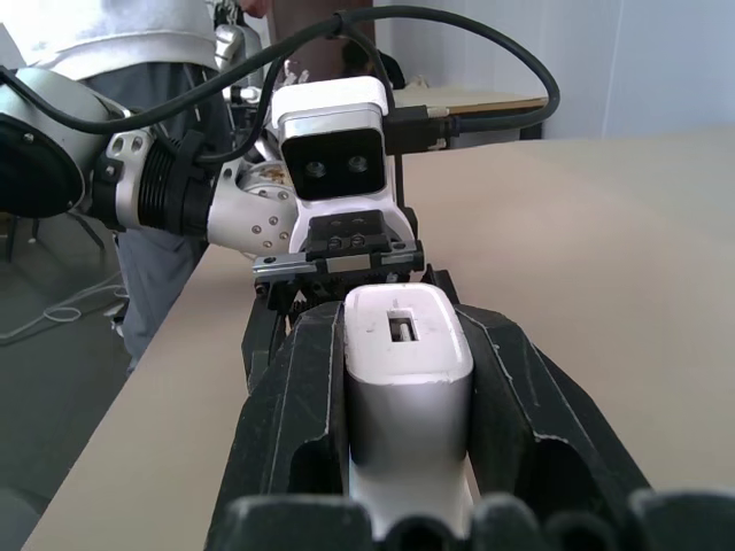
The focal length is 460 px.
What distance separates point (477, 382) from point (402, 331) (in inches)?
0.69

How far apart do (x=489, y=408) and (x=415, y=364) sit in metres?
0.014

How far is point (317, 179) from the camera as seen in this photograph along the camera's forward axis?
0.195 m

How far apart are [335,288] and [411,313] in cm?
11.4

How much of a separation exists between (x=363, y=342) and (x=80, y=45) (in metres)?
0.968

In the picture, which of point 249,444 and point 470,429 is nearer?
point 249,444

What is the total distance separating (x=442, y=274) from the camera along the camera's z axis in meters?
0.208

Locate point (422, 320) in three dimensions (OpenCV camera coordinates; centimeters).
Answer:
(1.2, 0.9, 8.7)

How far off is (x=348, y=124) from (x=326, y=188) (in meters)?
0.033

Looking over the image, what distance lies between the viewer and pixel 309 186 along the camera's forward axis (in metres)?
0.199

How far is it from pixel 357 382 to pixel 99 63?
3.111 ft

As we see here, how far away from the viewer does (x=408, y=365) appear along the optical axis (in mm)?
75

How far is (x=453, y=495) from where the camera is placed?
8.6cm

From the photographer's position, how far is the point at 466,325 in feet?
0.282

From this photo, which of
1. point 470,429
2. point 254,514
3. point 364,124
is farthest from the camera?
point 364,124

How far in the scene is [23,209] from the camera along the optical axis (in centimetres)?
26.1

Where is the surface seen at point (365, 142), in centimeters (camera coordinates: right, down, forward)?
(0.2, -5.3, 18.2)

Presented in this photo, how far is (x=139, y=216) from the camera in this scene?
0.277m

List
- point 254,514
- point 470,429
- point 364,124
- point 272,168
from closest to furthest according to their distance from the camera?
point 254,514, point 470,429, point 364,124, point 272,168

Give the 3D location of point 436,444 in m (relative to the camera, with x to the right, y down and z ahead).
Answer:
(0.013, 0.029, 0.078)

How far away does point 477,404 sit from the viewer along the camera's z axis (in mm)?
74

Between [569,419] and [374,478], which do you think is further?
[374,478]

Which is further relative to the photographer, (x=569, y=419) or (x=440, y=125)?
(x=440, y=125)
